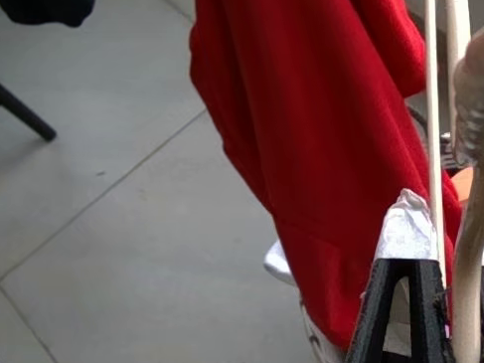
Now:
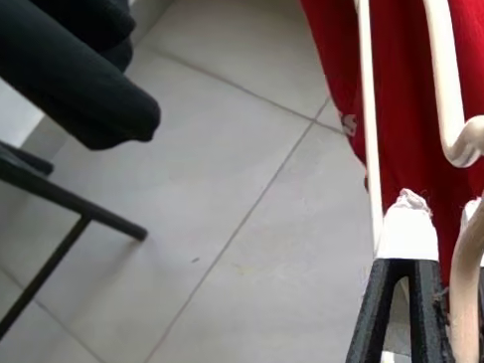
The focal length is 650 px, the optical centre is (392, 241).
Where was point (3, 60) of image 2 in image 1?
out of view
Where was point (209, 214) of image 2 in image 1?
[125, 132]
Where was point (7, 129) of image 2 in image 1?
out of view
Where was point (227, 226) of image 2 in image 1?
[140, 148]
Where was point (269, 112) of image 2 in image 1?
hidden
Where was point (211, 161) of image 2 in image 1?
[140, 81]
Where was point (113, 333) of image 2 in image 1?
out of view
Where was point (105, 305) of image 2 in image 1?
out of view
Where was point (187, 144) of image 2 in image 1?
[120, 59]
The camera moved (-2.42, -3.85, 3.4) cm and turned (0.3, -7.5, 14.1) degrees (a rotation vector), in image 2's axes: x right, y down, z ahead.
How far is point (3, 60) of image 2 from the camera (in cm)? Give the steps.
Same point in image 1: out of view, so can't triangulate
Depth ~ 54.5 cm
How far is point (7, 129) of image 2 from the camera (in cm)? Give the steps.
Same point in image 1: out of view, so can't triangulate
Depth ~ 144.3 cm
